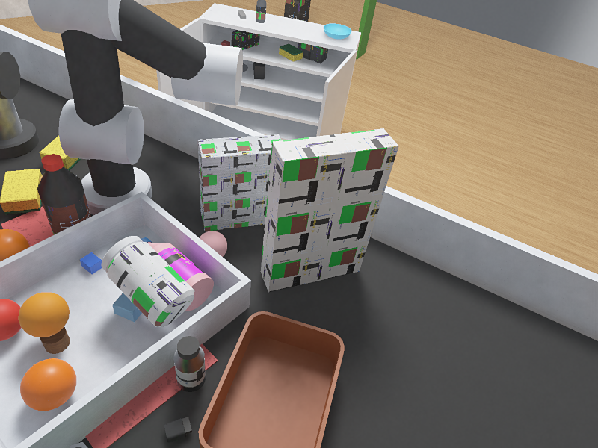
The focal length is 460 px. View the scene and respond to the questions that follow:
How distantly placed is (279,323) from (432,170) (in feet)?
6.913

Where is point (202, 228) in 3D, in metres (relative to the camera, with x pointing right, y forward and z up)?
(-0.196, 0.944, -0.008)

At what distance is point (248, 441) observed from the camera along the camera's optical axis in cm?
65.2

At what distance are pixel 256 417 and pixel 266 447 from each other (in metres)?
0.044

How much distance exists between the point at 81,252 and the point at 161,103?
1.374 feet

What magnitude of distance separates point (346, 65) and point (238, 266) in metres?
1.350

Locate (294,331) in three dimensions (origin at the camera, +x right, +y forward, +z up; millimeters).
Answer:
(-7, 741, -173)

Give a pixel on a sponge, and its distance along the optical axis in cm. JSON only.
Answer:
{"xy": [21, 192], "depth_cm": 90.7}

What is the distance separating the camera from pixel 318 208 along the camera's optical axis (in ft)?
2.414

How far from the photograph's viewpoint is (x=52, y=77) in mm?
1233

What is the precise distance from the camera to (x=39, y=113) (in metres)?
1.168

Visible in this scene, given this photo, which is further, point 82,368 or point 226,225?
point 226,225

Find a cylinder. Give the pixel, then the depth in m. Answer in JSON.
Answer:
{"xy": [56, 342], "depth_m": 0.695}

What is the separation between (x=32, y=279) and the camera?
789mm

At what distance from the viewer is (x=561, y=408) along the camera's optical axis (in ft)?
2.452

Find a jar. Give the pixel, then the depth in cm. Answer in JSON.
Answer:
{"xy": [147, 281], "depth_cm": 68.4}

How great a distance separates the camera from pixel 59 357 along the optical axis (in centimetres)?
70.9

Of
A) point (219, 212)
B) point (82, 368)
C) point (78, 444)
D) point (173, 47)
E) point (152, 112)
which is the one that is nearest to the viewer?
point (78, 444)

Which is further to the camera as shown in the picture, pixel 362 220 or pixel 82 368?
pixel 362 220

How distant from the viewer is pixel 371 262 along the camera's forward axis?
93.0 centimetres

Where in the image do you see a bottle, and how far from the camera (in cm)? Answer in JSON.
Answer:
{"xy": [190, 364], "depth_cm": 64.5}
